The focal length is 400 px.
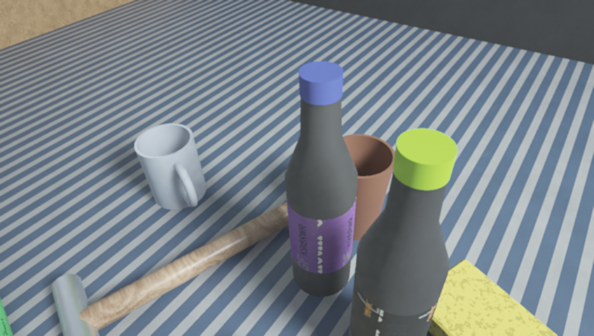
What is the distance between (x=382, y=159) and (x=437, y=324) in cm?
16.5

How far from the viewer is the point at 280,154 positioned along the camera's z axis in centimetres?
56.9

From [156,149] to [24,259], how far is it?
0.19m

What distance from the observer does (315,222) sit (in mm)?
324

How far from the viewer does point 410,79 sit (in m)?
0.71

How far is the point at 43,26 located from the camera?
0.94 metres

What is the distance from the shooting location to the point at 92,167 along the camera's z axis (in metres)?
0.56

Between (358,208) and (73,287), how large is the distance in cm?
29.2

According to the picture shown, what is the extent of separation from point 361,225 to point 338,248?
0.08 metres

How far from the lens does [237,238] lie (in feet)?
1.40

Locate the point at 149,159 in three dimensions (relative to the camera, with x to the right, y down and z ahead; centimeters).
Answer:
(-16.4, -0.9, 44.4)

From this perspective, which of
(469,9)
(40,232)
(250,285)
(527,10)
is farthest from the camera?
(469,9)

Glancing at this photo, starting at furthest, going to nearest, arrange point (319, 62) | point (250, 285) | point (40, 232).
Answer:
point (40, 232) → point (250, 285) → point (319, 62)

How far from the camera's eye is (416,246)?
22.9 centimetres

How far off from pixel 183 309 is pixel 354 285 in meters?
0.20

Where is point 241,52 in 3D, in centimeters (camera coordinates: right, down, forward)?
(-11.5, -23.8, 82.4)

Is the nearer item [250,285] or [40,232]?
[250,285]

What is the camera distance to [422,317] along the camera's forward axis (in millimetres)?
263

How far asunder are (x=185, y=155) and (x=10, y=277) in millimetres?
226

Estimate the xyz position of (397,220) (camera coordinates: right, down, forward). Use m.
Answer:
(0.057, 0.030, 0.225)

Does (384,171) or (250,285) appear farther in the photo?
(250,285)

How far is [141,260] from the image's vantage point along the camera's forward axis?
0.44m
